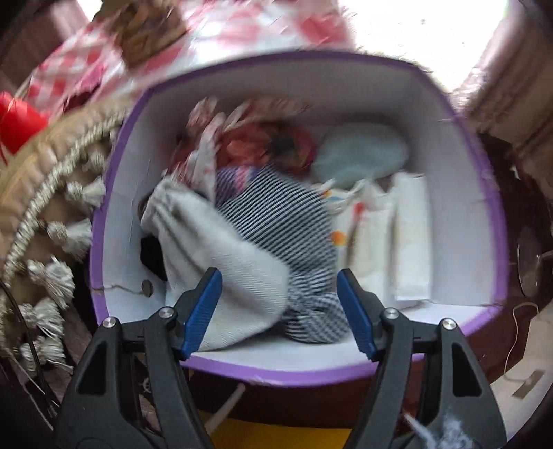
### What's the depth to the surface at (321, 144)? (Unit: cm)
It's roughly 22.5cm from the lens.

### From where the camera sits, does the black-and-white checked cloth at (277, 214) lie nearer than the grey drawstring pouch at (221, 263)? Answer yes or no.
No.

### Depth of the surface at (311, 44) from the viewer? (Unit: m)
It's roughly 0.181m from the lens.

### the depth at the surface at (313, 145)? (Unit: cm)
Maybe 23.3cm.

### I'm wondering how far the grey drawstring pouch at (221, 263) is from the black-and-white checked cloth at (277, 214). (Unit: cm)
Approximately 6.1cm.

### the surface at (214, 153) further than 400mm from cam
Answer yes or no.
No.

